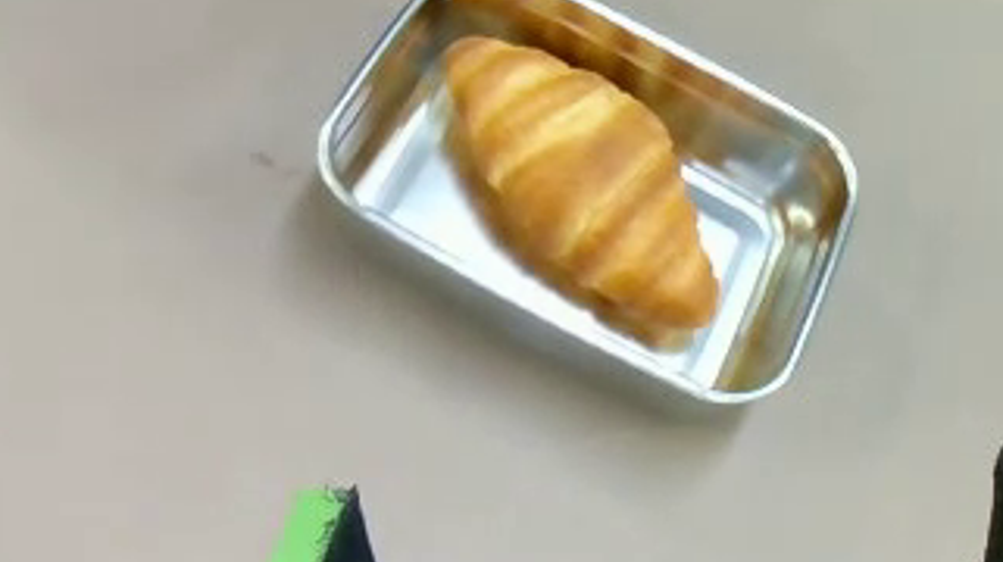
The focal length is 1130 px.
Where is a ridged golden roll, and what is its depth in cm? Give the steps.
Pixel: (579, 179)
Edge pixels: (443, 93), (714, 273)
Size in the image = sqrt((714 - 443)^2 + (273 - 93)^2) = 325 px
True size: about 12.7 cm
Depth = focal length * true size / size in the image = 1130 * 12.7 / 325 = 44.2 cm
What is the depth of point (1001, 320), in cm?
49.1
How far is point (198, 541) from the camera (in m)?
0.351
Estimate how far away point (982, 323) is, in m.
0.488
